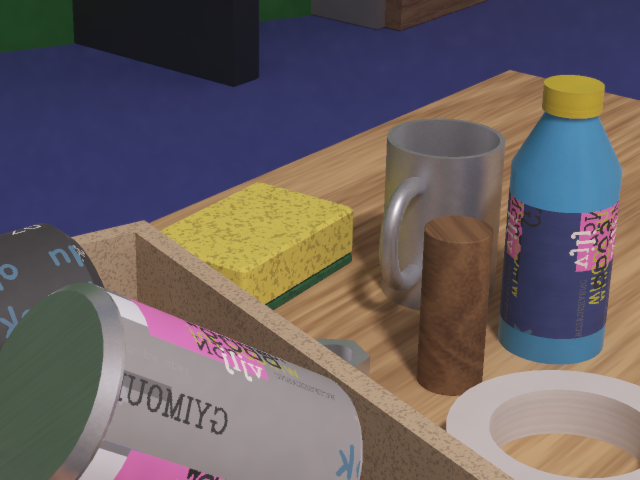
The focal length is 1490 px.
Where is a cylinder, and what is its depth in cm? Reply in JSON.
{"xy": [454, 304], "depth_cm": 72.1}
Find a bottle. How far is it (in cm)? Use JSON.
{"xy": [561, 229], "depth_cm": 74.4}
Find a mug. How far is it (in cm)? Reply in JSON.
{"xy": [435, 194], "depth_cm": 79.9}
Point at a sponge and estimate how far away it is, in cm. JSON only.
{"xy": [269, 240], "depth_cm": 82.5}
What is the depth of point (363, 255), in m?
0.90
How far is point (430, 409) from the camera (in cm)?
73.0
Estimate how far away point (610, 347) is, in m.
0.79
